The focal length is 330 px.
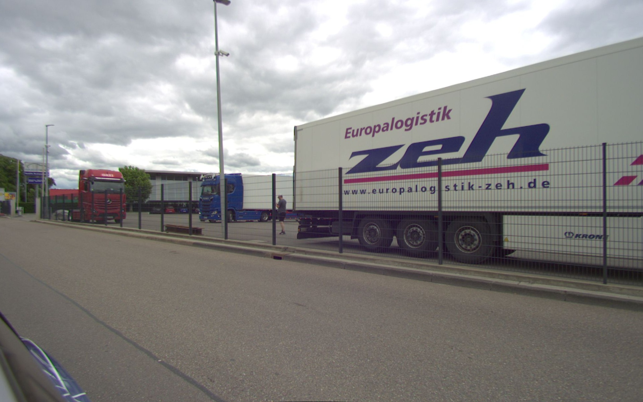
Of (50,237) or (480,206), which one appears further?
(50,237)

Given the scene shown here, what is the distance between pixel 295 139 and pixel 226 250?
14.0 ft

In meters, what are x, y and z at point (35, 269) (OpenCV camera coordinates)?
(-6.77, 1.63, 8.04)

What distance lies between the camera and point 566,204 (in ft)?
20.2

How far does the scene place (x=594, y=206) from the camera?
5.87m

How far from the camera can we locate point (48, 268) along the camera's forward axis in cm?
806

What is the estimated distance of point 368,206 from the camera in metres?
9.29

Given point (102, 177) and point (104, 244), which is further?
point (102, 177)

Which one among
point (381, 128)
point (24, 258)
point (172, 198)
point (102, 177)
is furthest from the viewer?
point (102, 177)

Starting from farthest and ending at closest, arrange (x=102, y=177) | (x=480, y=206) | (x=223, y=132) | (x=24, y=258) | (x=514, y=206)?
1. (x=102, y=177)
2. (x=223, y=132)
3. (x=24, y=258)
4. (x=480, y=206)
5. (x=514, y=206)

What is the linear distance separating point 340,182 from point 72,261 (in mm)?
7687

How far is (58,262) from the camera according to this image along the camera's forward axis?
8.98 m

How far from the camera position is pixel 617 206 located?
5651 millimetres

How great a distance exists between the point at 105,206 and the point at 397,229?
18.1 meters

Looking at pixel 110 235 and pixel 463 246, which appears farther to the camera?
pixel 110 235

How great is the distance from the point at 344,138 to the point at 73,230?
1998cm

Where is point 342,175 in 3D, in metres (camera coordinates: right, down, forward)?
(0.76, -0.72, 9.97)

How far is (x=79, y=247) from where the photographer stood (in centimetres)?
1254

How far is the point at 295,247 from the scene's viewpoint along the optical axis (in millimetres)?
9486

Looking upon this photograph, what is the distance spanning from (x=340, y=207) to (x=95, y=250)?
8.53 metres

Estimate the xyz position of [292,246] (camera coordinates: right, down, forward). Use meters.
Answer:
(-0.75, 1.44, 10.63)

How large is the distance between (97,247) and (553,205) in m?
14.1

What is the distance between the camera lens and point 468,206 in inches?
290
